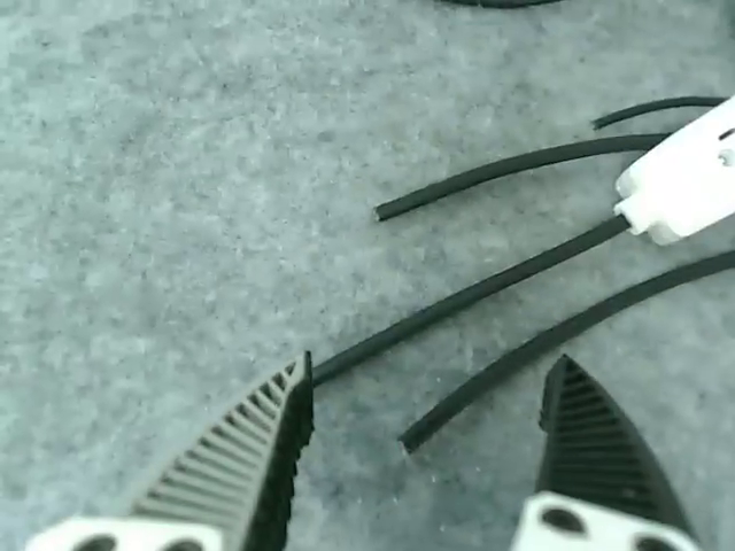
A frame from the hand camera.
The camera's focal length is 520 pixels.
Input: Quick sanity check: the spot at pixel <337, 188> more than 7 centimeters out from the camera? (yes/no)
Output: Yes.
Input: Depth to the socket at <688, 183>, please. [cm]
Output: 15.2
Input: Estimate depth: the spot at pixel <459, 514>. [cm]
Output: 15.1
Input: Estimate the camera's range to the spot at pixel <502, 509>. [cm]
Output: 15.2
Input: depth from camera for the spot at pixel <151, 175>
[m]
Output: 0.150
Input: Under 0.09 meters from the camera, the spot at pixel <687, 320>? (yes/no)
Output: No.
